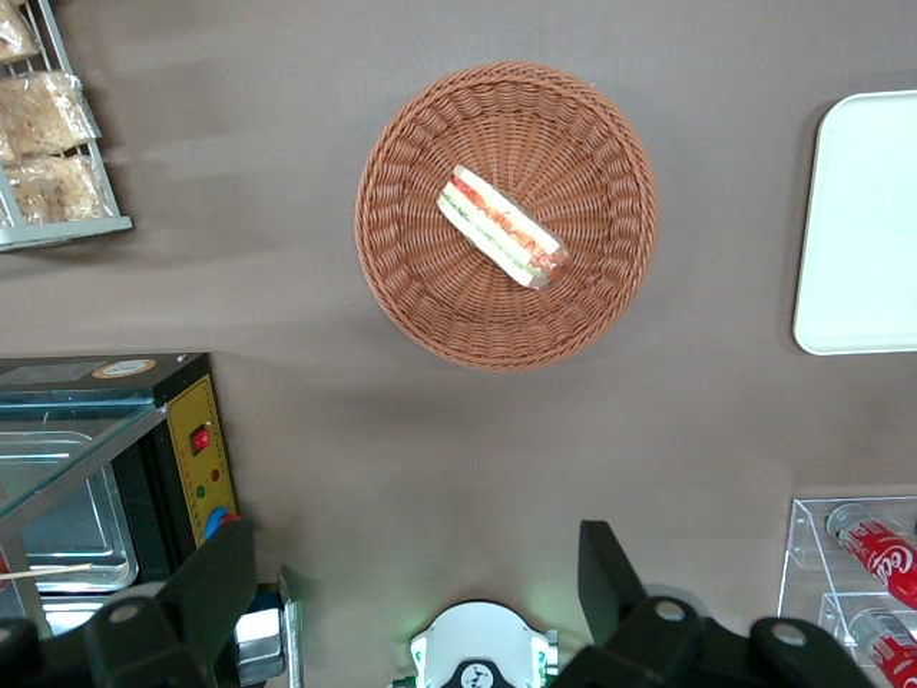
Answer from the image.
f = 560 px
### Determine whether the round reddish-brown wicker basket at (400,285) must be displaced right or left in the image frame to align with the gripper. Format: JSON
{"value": "right"}

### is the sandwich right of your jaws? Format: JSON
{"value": true}

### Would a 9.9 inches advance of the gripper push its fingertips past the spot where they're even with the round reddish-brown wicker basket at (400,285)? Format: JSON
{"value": false}

